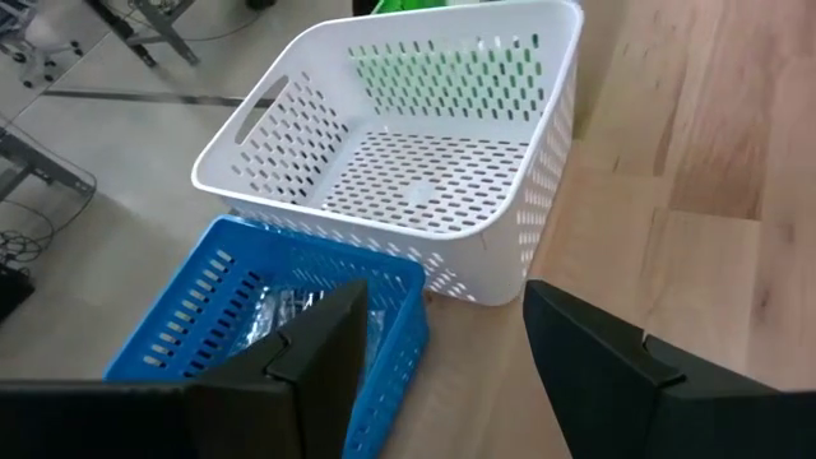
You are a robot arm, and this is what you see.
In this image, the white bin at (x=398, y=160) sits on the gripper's left.
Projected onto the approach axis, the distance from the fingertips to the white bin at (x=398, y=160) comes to 20.8 centimeters.
